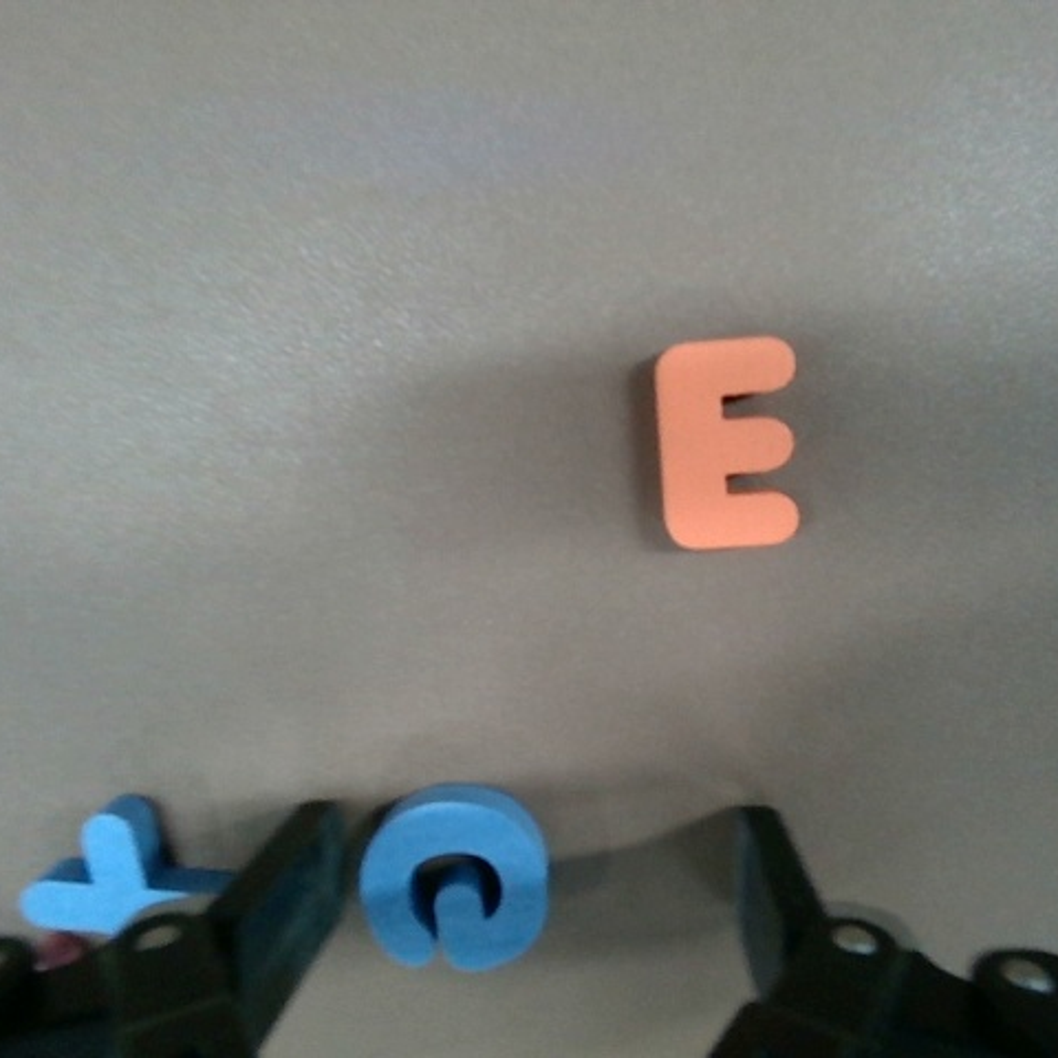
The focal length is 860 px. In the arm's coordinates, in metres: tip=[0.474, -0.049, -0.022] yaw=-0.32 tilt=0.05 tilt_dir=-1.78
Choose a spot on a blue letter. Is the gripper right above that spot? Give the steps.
Blue letter: pixel (452, 878)
Spot straight below the gripper: (537, 861)
Gap right in the picture ≈ -0.013 m
Gap up in the picture ≈ 0.007 m
Picture right, in the arm's axes = (cos(yaw), sin(yaw)) = (cos(-0.32), sin(-0.32)) = (0.949, -0.315)
Picture up, in the arm's axes = (-sin(yaw), cos(yaw)) = (0.315, 0.949)
Move = gap right × picture right + gap up × picture up = -0.013 × (0.949, -0.315) + 0.007 × (0.315, 0.949) = (-0.010, 0.011) m
New position = tip + move = (0.474, -0.049) + (-0.010, 0.011) = (0.464, -0.038) m
Distance to move = √((-0.010)² + 0.011²) = 0.015 m
Lined up (within 0.02 m)? 0.015 < 0.02, so yes
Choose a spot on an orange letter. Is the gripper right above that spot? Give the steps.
Orange letter: pixel (726, 441)
Spot straight below the gripper: (537, 861)
Gap right in the picture ≈ 0.032 m
Gap up in the picture ≈ 0.080 m
Picture right, in the arm's axes = (cos(yaw), sin(yaw)) = (cos(-0.32), sin(-0.32)) = (0.949, -0.315)
Picture up, in the arm's axes = (-sin(yaw), cos(yaw)) = (0.315, 0.949)
Move = gap right × picture right + gap up × picture up = 0.032 × (0.949, -0.315) + 0.080 × (0.315, 0.949) = (0.056, 0.066) m
New position = tip + move = (0.474, -0.049) + (0.056, 0.066) = (0.530, 0.017) m
Distance to move = √(0.056² + 0.066²) = 0.087 m
Lined up (within 0.02 m)? 0.087 ≥ 0.02, so no
